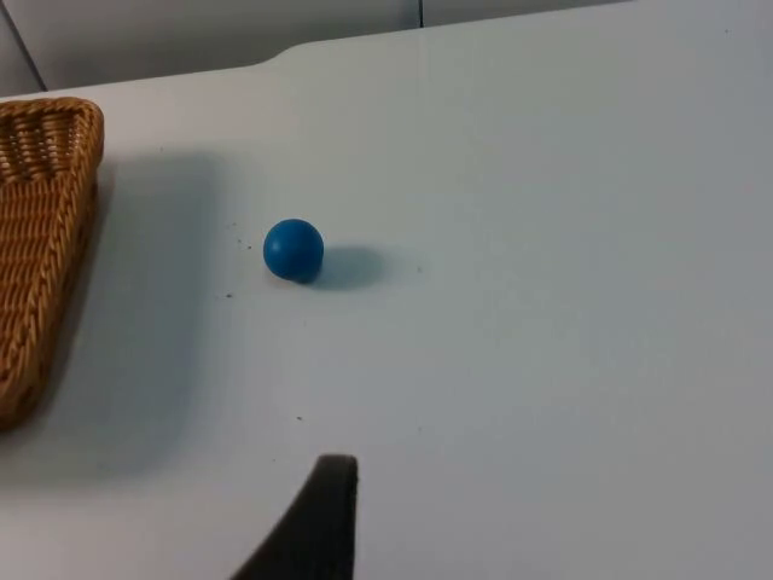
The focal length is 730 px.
Prompt: Teleop here, how wide is the blue ball at [294, 248] so I can set the jaws?
Response: 1.6 inches

